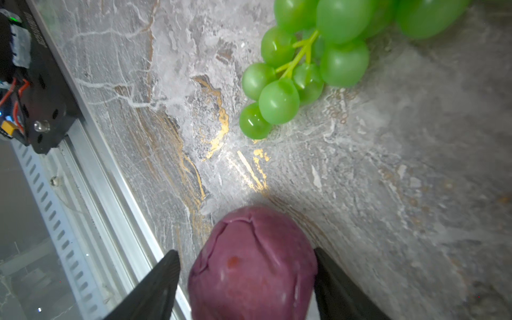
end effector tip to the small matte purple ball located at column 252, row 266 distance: 3.2 centimeters.
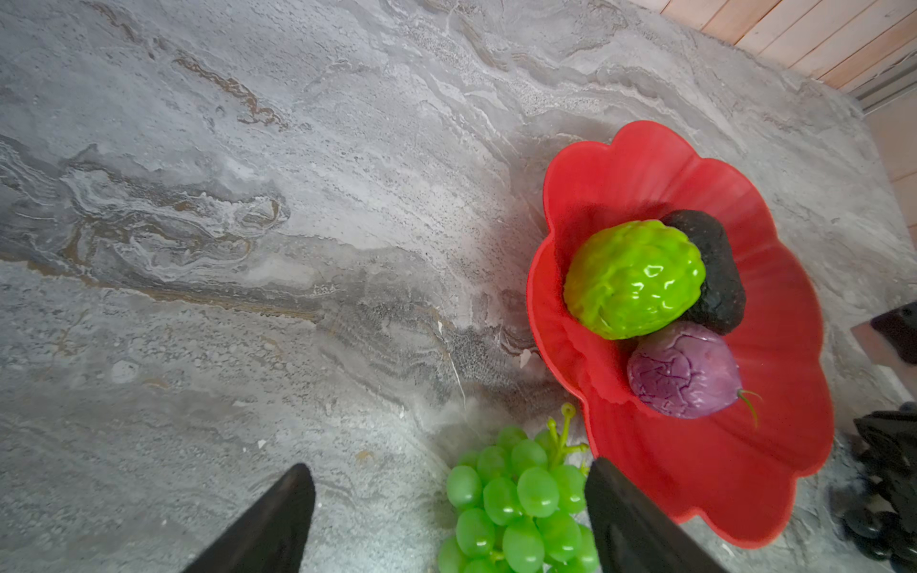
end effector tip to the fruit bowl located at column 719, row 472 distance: 21.7 centimeters.
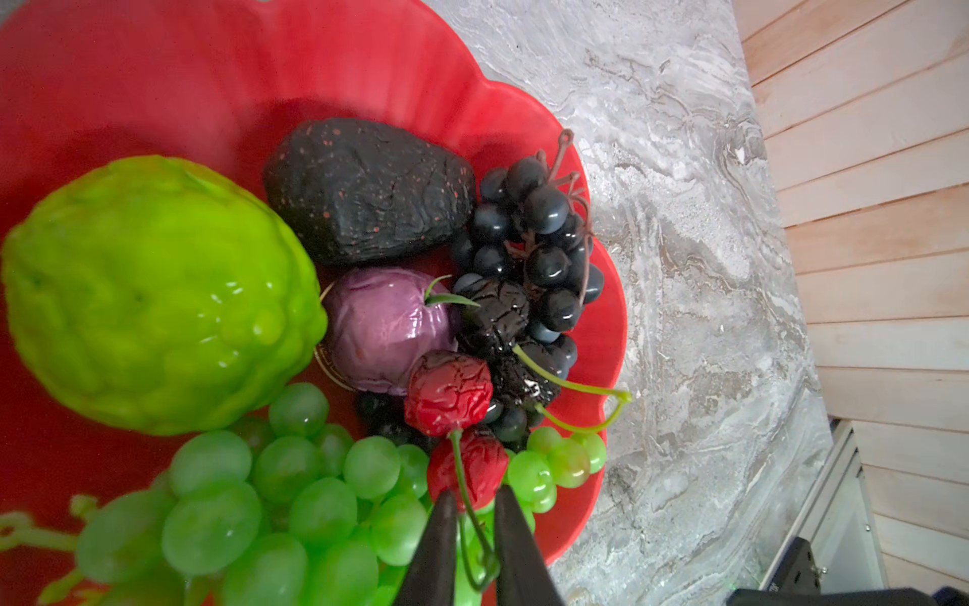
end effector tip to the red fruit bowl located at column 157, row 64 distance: 15.6 centimeters.
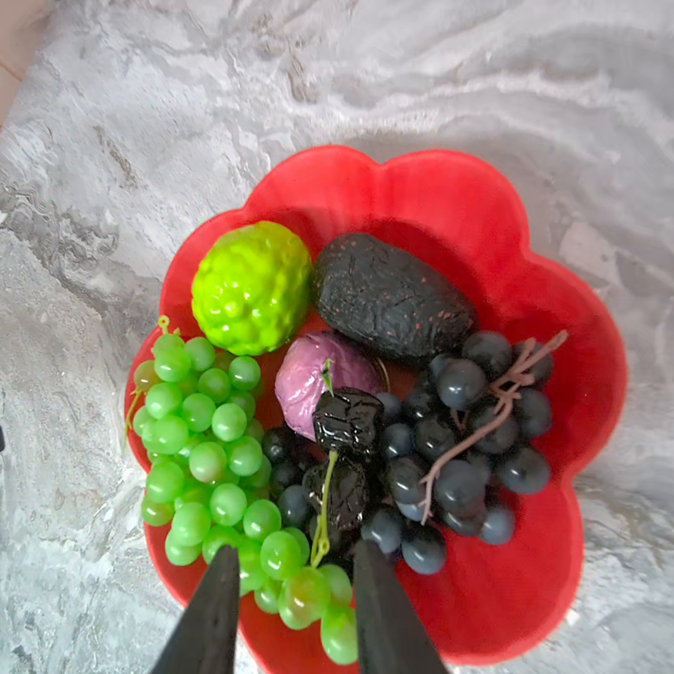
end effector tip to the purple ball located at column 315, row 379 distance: 11.1 centimeters.
